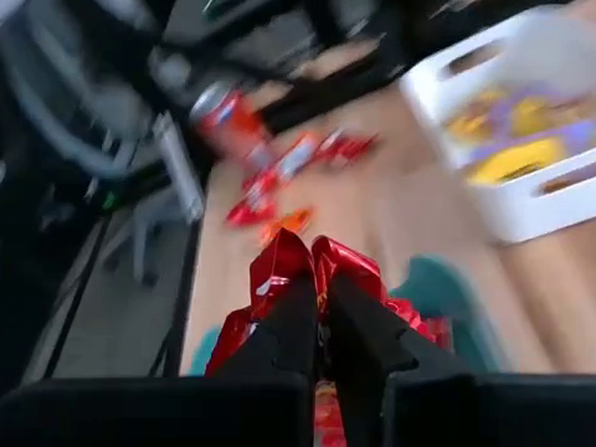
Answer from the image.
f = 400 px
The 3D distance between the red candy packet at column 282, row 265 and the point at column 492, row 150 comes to 0.27 m.
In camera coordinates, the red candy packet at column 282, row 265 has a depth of 0.11 m.
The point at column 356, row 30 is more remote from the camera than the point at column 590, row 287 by 0.40 m.
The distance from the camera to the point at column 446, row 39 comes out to 0.52 m.
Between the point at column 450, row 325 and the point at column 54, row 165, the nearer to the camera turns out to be the point at column 450, row 325.
